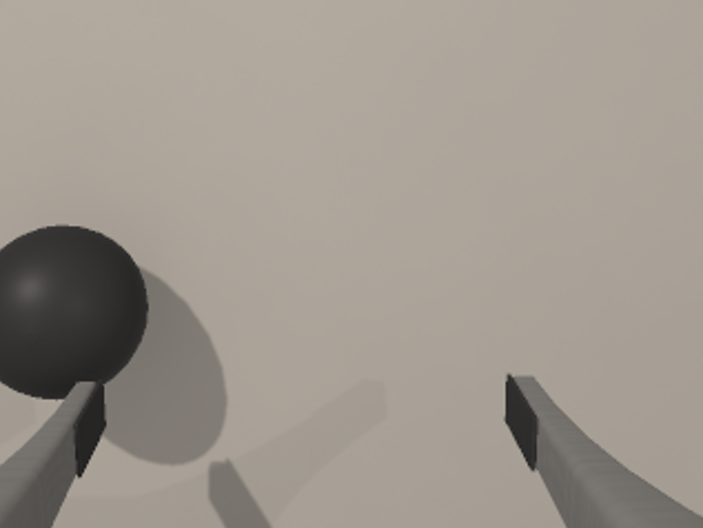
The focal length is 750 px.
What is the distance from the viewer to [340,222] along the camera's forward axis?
178 millimetres

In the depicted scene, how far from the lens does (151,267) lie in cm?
17.8

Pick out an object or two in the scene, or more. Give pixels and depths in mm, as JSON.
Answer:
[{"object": "ball", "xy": [58, 311], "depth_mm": 143}]

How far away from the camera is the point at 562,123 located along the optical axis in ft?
0.58

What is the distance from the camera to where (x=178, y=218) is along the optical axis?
17.5 centimetres

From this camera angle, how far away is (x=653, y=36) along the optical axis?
17.3 centimetres

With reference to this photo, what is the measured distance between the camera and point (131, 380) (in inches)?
7.22

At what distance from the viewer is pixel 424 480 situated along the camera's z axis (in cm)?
19.4

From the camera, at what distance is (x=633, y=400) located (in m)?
0.19
